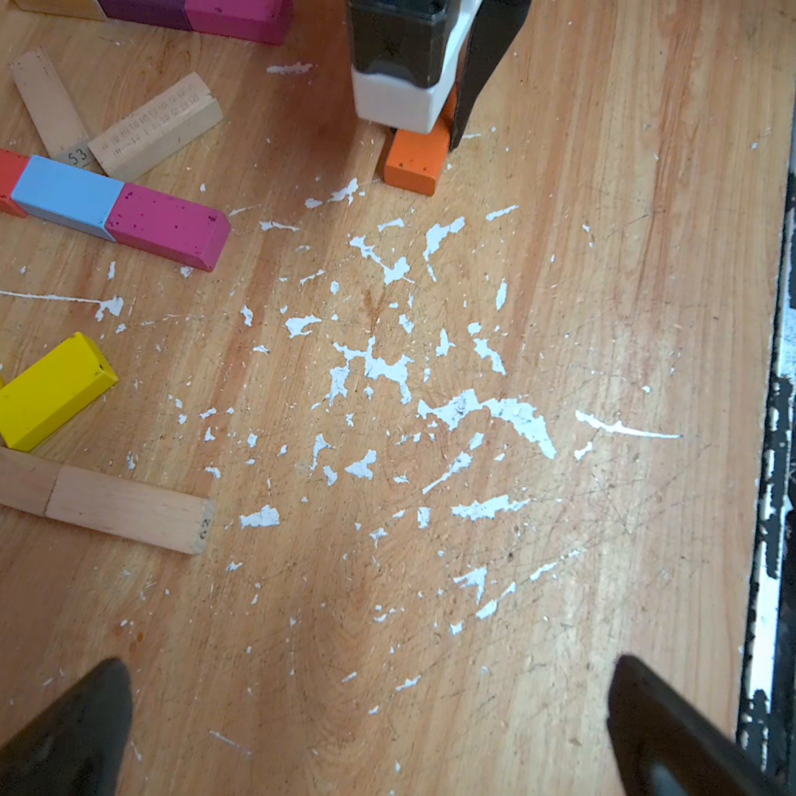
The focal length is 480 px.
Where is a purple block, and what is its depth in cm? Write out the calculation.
Pixel: (173, 228)
Opposite edges: (113, 208), (224, 245)
Size in pixels = √((224 − 113)² + (245 − 208)²) = 117 px
Physical size ≈ 6.4 cm
Distance from the camera = focal length × physical size / size in pixels = 480 × 6.4 / 117 = 26.3 cm
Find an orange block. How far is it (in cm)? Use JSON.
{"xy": [419, 154], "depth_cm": 26.2}
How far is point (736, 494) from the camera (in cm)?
22.8
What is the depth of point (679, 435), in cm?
23.6
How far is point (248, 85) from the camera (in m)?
0.295
